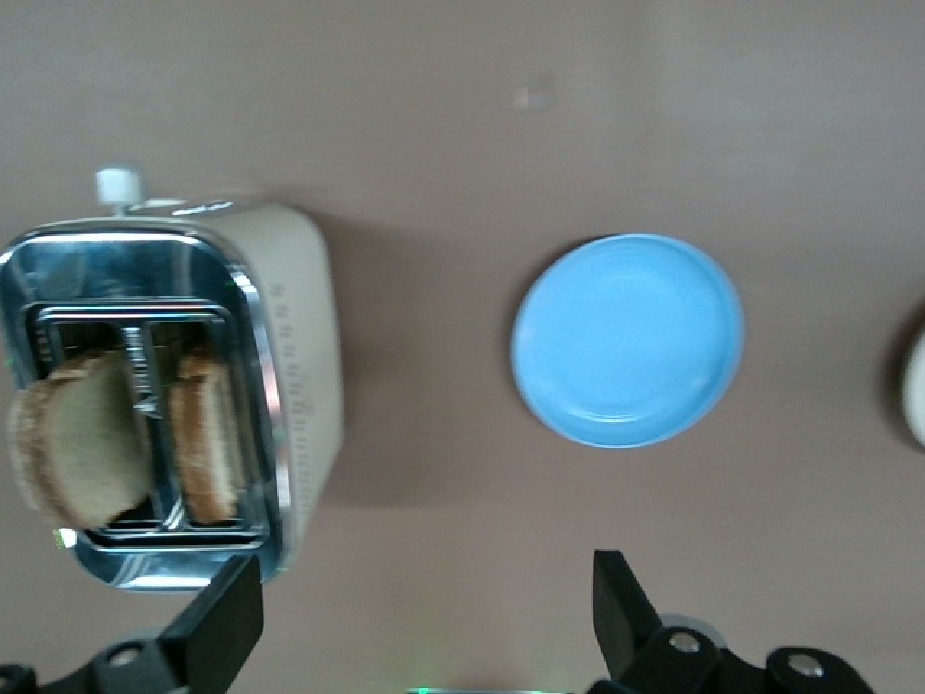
### Suppose the picture is rotated 180 degrees. Which side of the gripper would the toaster then be on, left or right?
Right

### In the camera image, which side of the toaster, left or right, is the one farther from the gripper?
Left

### Which side of the frame should the arm head for if it wants to touch the blue plate at (x=627, y=340): left or right?
Right

### For someone facing the lens head-on, which arm, right or left, would have to reach across their body to touch the blue plate at (x=627, y=340)?
Right

